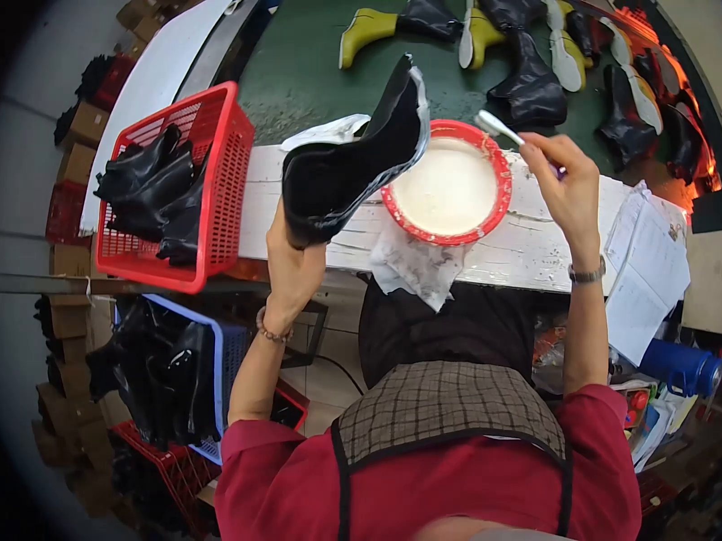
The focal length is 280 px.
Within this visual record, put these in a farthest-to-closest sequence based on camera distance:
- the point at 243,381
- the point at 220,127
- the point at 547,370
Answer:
the point at 547,370 > the point at 220,127 > the point at 243,381

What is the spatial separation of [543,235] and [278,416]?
127.5cm

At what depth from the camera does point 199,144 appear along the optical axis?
0.549m

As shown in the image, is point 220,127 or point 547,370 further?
point 547,370

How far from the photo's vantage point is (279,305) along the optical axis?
11.52 inches

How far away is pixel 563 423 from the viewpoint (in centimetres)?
20.8

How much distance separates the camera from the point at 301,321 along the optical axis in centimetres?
125.9

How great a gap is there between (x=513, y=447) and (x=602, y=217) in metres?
0.473

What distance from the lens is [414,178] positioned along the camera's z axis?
401mm

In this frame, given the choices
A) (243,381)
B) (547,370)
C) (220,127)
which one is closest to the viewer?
(243,381)

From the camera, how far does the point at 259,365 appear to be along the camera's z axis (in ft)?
1.033

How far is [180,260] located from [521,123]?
2.266 ft

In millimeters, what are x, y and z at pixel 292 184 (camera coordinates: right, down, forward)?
(-55, -68, 209)

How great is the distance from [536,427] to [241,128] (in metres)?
0.628

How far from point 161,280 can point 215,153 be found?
229mm

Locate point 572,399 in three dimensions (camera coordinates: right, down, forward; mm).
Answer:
(255, 164, 240)

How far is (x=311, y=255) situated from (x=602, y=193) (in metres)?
0.543

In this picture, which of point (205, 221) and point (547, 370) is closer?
point (205, 221)

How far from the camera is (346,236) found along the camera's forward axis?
18.65 inches

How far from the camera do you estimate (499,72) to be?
0.455 m

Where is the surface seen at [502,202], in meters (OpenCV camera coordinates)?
(0.203, -0.098, 0.355)

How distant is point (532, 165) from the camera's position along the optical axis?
24.2cm

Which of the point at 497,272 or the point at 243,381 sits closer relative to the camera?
the point at 243,381
